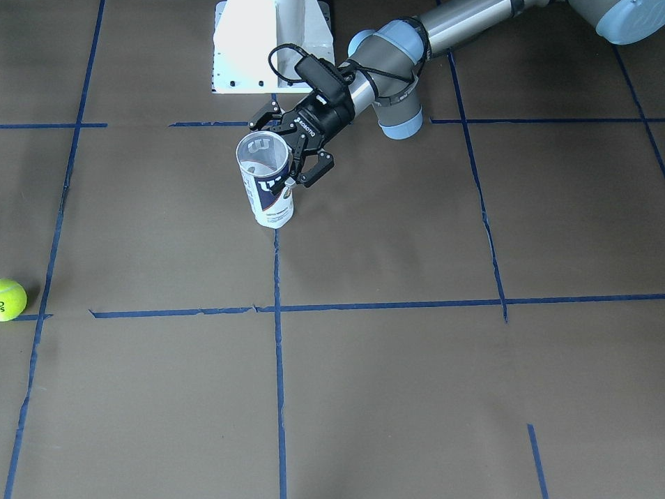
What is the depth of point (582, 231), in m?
0.926
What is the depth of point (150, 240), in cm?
87.8
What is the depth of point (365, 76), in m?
0.718
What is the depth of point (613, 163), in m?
0.997
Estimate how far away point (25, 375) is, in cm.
77.3
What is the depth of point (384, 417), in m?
0.768
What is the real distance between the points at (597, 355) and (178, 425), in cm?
70.8
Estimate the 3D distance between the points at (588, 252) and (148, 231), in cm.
82.5
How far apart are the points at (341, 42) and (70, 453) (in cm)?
95.9
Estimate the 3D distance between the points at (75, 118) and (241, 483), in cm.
76.2
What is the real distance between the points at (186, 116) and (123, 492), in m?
0.694
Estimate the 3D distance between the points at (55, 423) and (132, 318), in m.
0.193
